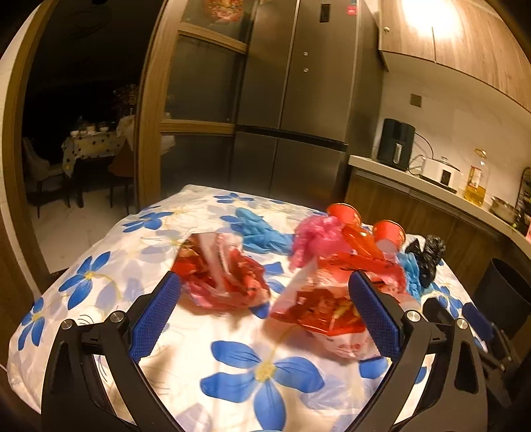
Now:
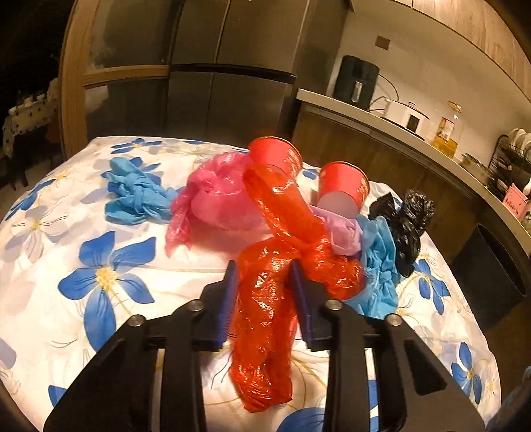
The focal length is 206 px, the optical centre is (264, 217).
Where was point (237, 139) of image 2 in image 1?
[298, 198]
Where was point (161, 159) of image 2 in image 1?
[262, 212]
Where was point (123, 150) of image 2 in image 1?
[226, 201]
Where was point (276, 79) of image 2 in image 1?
[331, 148]
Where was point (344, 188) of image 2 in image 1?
[389, 237]
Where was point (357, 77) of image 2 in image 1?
[397, 139]
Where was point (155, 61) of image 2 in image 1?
[221, 119]
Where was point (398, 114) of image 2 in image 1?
[433, 171]
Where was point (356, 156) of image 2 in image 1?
[399, 212]
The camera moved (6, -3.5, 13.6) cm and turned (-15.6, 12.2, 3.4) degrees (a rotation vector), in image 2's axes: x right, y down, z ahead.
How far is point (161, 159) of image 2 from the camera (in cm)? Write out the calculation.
In image 1: (262, 212)
Lens distortion: too large to triangulate
Depth ≈ 29.0 cm
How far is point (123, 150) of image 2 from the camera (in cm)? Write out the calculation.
In image 1: (226, 201)
Lens distortion: too large to triangulate
Depth ≈ 29.5 cm
